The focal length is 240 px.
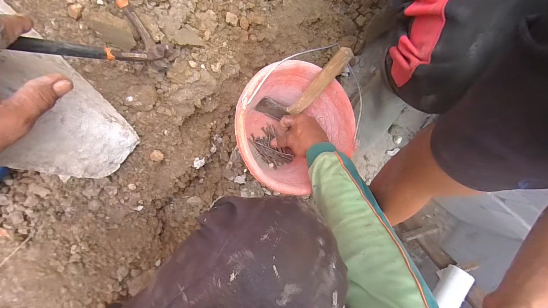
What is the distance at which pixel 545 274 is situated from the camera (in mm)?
345

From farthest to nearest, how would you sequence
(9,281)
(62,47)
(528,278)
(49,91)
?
(9,281), (528,278), (62,47), (49,91)

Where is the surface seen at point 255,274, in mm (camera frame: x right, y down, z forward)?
(-13, 87, 172)

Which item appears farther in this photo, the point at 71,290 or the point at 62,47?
the point at 71,290

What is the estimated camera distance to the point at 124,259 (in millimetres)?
478

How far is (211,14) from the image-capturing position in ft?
1.321

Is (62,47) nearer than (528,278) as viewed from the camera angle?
Yes

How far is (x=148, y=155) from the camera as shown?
0.420m

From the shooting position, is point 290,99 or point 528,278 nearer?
point 528,278

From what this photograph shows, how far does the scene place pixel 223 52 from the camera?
0.438m

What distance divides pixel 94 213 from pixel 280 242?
0.399 m

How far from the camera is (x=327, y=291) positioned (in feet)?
0.583

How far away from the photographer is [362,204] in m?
0.339

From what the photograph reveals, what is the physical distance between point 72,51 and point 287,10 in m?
0.376

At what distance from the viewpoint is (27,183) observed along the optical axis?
0.387 meters

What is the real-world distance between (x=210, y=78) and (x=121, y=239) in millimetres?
352

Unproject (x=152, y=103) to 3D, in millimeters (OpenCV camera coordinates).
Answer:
(-197, -82, 390)

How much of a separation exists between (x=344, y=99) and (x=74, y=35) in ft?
1.465

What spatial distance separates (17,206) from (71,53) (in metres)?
0.299

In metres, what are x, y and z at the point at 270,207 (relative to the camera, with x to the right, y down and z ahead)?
(-0.003, 0.050, 0.223)

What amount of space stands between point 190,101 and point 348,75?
400mm

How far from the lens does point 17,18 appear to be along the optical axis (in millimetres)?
209

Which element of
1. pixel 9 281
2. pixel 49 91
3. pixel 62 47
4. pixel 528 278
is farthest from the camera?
pixel 9 281
